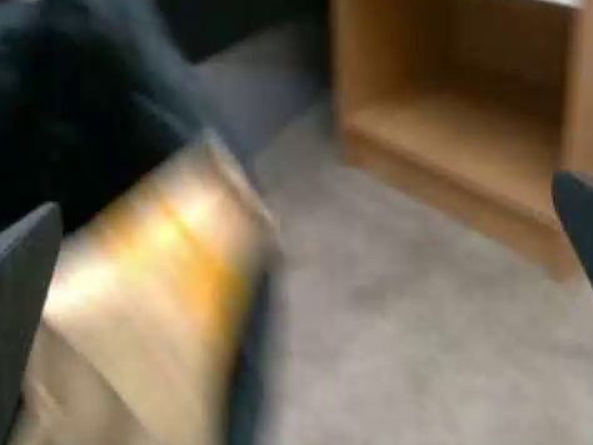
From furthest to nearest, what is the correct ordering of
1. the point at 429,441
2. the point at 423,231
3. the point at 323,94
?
1. the point at 323,94
2. the point at 423,231
3. the point at 429,441

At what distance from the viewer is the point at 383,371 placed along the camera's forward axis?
729mm

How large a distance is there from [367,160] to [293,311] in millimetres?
297

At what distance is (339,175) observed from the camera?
1.03 m

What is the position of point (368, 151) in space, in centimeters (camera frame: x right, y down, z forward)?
(11.6, -8.8, 102.0)

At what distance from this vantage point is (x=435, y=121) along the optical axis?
1.00 meters

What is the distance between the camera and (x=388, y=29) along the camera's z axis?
1027mm

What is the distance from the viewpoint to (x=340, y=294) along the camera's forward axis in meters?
0.83

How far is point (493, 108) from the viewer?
1.01m

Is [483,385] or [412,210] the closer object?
[483,385]

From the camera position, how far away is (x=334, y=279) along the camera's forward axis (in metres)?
0.85

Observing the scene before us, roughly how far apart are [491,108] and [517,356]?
387 mm

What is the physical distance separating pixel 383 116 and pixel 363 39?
104mm

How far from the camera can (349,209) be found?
0.97 meters

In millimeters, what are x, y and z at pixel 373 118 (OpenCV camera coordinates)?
(126, -131, 1027)

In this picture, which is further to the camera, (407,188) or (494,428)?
(407,188)

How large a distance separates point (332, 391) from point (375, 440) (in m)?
0.07
